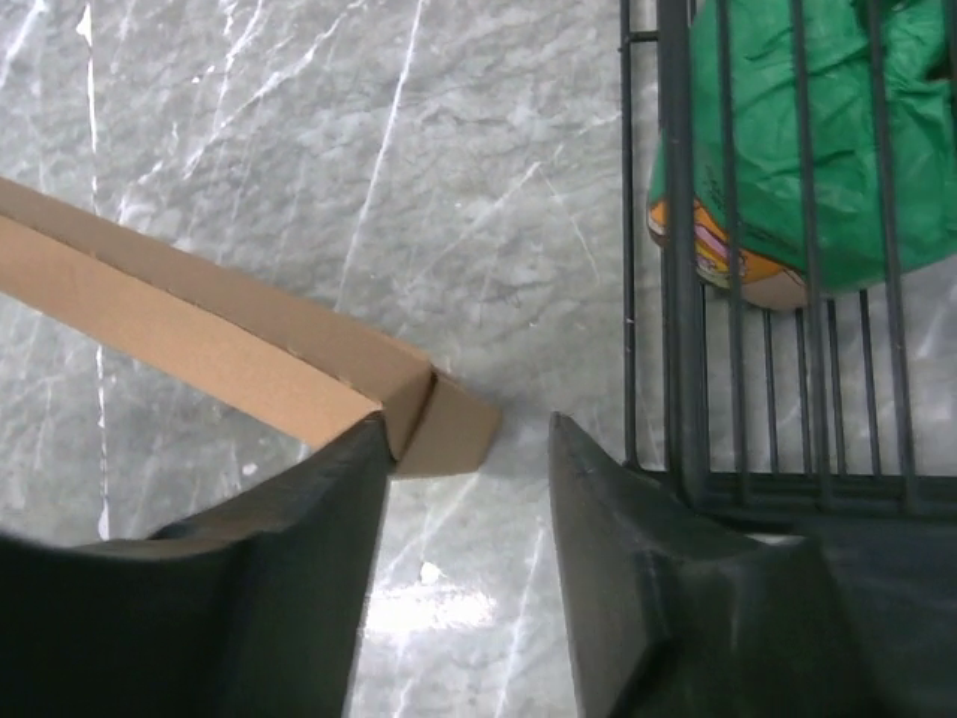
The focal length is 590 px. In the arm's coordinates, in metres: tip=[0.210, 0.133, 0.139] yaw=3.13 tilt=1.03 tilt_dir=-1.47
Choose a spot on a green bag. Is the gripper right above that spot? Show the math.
Green bag: at (839, 48)
Where the gripper would land: (534, 434)
Offset right in the picture ≈ 0.097 m
Offset up in the picture ≈ 0.096 m
Picture right, in the arm's axes = (cos(yaw), sin(yaw)) = (cos(3.13), sin(3.13)) = (-1.000, 0.012)
Picture up, in the arm's axes = (-sin(yaw), cos(yaw)) = (-0.012, -1.000)
Move = offset right · picture right + offset up · picture up = 0.097 · (-1.000, 0.012) + 0.096 · (-0.012, -1.000) = (-0.098, -0.095) m
Goal = tip + move = (0.210, 0.133) + (-0.098, -0.095) = (0.112, 0.038) m
Distance to move = √((-0.098)² + (-0.095)²) = 0.136 m
Lined up (within 0.02 m)? 0.136 ≥ 0.02, so no
